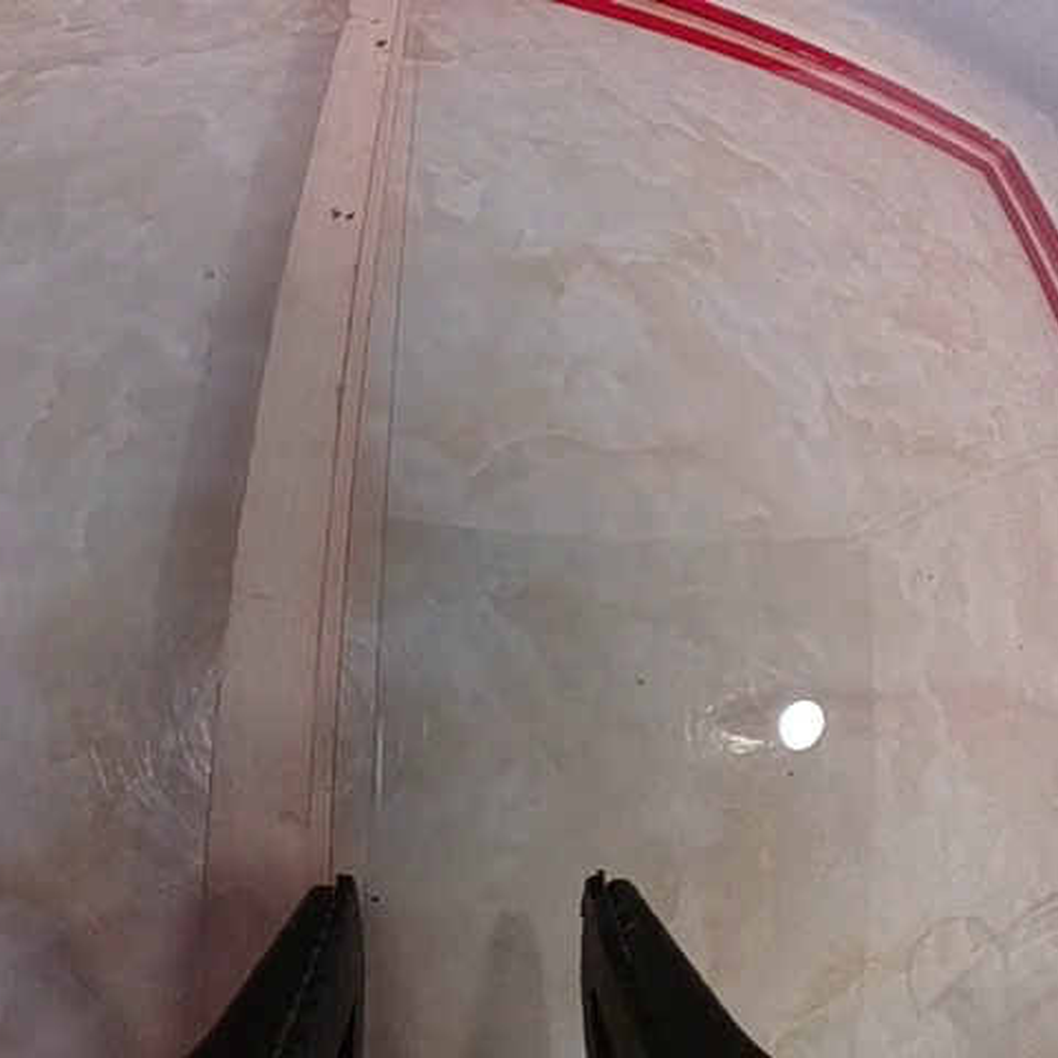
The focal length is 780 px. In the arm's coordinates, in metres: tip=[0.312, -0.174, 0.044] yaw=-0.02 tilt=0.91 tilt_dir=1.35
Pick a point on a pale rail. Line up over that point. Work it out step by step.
Pale rail: at (294, 554)
Going straight down, the gripper lands at: (416, 904)
Offset right in the picture ≈ -0.023 m
Offset up in the picture ≈ 0.066 m
Picture right, in the arm's axes = (cos(yaw), sin(yaw)) = (cos(-0.02), sin(-0.02)) = (1.000, -0.020)
Picture up, in the arm's axes = (-sin(yaw), cos(yaw)) = (0.020, 1.000)
Move = offset right * picture right + offset up * picture up = -0.023 * (1.000, -0.020) + 0.066 * (0.020, 1.000) = (-0.022, 0.066) m
Goal = tip + move = (0.312, -0.174) + (-0.022, 0.066) = (0.290, -0.108) m
Distance to move = sqrt((-0.022)^2 + 0.066^2) = 0.070 m
Already lined up (within 0.02 m)? 0.070 >= 0.02, so no
